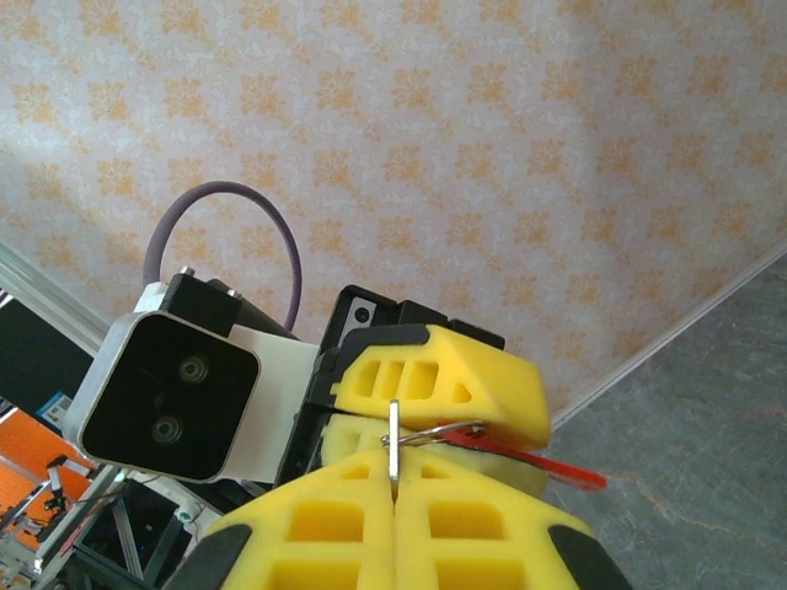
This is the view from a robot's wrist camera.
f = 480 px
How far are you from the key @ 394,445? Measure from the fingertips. Roughly 1.1 centimeters.
